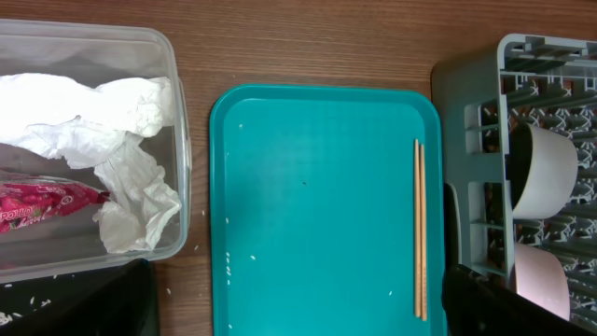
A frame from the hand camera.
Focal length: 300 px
Along the gripper's axis, how far is the red wrapper ahead of the jaws? -> About 13.6 centimetres.
need to line the fingers up with the teal tray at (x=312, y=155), which way, left or right? -> Right.
lateral delta fingertips to the red wrapper -> 21.0 centimetres left.
